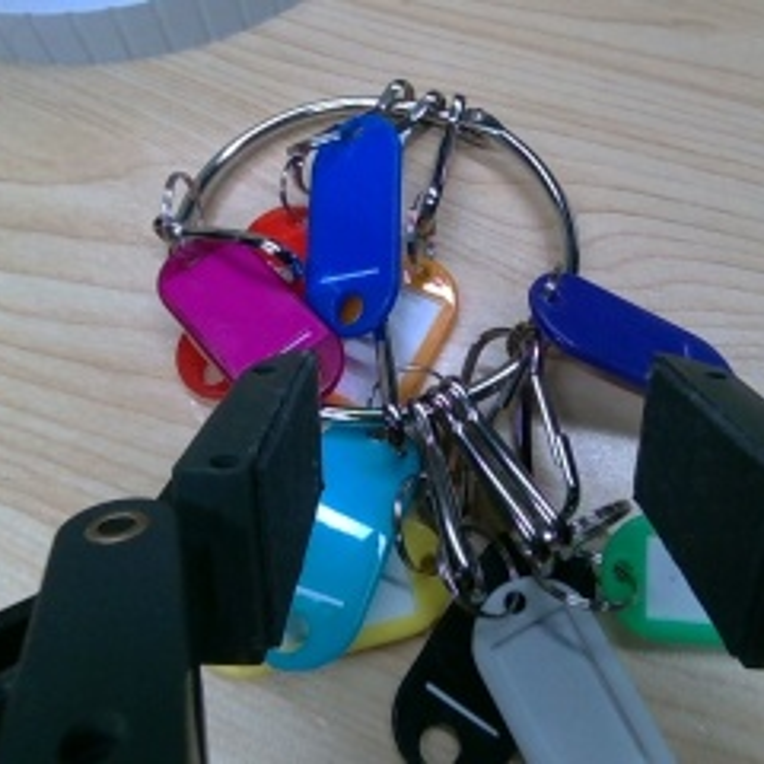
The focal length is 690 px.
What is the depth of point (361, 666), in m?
0.122
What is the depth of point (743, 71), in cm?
17.6
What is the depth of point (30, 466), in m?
0.137
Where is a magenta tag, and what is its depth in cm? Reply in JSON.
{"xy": [246, 316], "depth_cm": 13.6}
